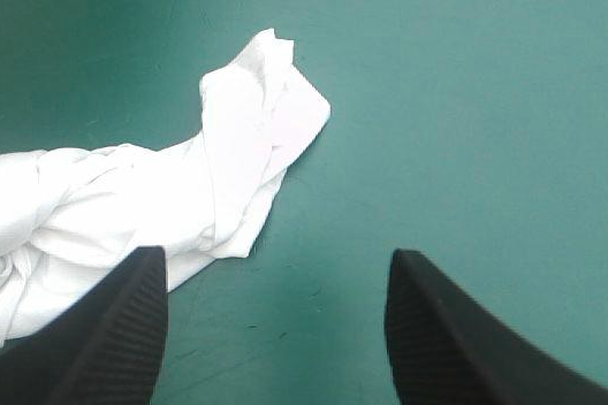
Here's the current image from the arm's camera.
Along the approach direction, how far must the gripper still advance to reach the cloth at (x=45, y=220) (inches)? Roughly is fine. About 8 inches, forward only.
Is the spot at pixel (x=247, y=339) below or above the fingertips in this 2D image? In the 2D image, the spot at pixel (x=247, y=339) is below the fingertips.
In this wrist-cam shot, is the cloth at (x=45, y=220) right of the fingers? no
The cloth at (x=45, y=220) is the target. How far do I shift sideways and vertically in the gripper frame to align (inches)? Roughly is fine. It's 5 inches left and 4 inches down in the gripper's frame.
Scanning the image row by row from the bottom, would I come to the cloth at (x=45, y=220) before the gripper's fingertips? No.
